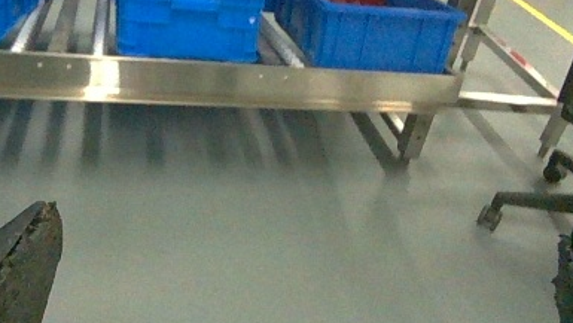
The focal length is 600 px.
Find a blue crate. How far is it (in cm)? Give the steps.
Position in the image: (188, 6)
Edge pixels: (118, 1), (260, 10)
Apparent size = √((260 - 118)² + (10 - 1)²) = 142 px
Actual size ≈ 31.4 cm
Distance from the camera = focal length × actual size / apparent size = 600 × 31.4 / 142 = 132.7 cm
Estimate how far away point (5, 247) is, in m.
0.084
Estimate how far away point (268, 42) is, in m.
1.615
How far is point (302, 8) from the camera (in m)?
1.501
